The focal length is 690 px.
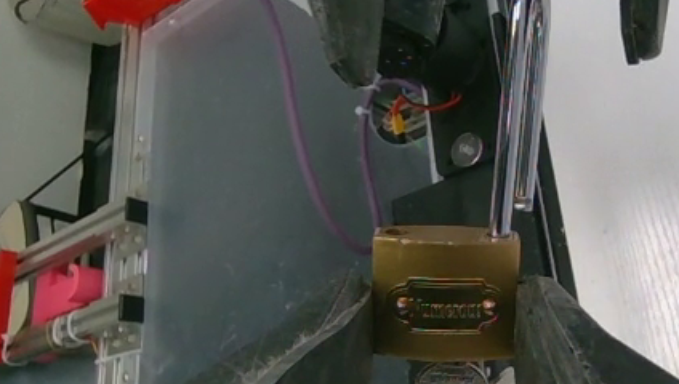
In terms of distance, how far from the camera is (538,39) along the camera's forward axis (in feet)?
0.456

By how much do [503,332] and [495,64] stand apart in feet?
1.516

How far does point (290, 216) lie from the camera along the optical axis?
70.9cm

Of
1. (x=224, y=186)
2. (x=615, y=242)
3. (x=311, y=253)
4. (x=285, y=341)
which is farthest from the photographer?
(x=224, y=186)

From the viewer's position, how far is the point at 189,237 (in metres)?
0.819

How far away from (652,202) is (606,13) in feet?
0.536

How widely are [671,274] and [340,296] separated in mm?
387

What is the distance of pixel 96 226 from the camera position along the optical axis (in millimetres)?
901

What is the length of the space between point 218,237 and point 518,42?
0.668 metres

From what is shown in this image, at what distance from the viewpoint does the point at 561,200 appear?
508mm

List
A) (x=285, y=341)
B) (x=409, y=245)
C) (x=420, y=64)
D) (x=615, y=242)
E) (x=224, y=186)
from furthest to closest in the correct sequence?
(x=224, y=186), (x=420, y=64), (x=615, y=242), (x=409, y=245), (x=285, y=341)

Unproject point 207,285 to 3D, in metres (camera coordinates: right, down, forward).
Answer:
(-0.137, 0.100, 0.773)

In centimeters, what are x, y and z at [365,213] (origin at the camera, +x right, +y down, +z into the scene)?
(2.6, 2.0, 63.7)

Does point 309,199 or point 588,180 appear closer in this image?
point 588,180

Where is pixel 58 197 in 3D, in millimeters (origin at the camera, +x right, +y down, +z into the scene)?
(-932, 19, 2521)

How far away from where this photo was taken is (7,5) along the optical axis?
2689 millimetres

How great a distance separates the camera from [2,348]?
0.956 meters

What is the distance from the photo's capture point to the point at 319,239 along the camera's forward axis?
0.672m

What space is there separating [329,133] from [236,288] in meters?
0.188

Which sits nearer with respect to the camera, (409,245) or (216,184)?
(409,245)

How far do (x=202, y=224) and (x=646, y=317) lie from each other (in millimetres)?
514

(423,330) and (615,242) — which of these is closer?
(423,330)

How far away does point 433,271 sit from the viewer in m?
0.141
